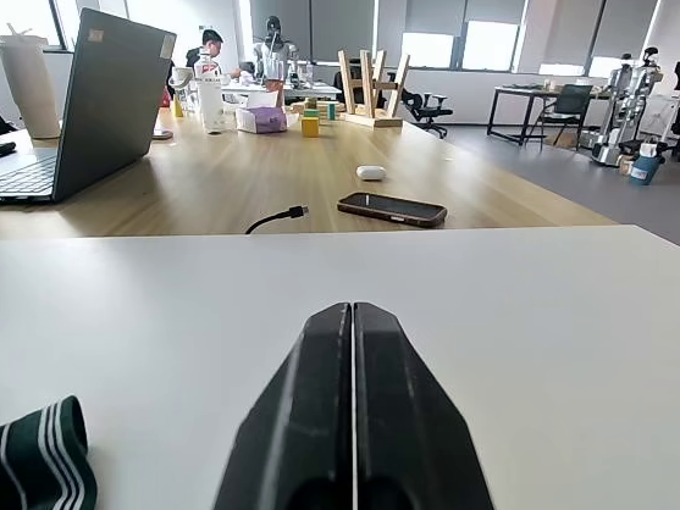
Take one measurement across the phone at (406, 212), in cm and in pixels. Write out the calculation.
Real size ≈ 15.7 cm
Endpoints: (339, 200), (445, 219)
Size in pixels = √((445 - 339)² + (219 - 200)²) = 108 px
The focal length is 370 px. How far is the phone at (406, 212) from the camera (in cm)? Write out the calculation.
Distance = focal length × real size / size in pixels = 370 × 15.7 / 108 = 53.8 cm
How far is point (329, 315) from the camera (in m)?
0.088
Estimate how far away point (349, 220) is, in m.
0.508
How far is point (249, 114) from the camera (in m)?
1.172
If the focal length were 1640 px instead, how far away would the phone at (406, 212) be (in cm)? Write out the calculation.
Distance = focal length × real size / size in pixels = 1640 × 15.7 / 108 = 238.4 cm
